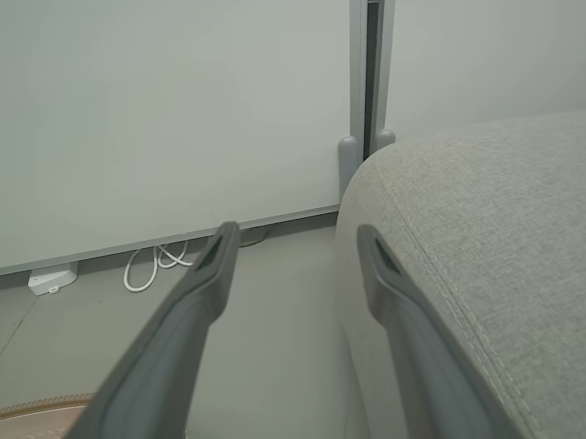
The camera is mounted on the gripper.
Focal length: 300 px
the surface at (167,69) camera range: 18 inches
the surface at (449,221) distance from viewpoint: 8 inches
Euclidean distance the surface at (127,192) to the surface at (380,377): 22 inches
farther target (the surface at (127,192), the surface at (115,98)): the surface at (127,192)
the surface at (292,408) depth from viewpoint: 17 inches
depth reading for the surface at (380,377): 10 inches
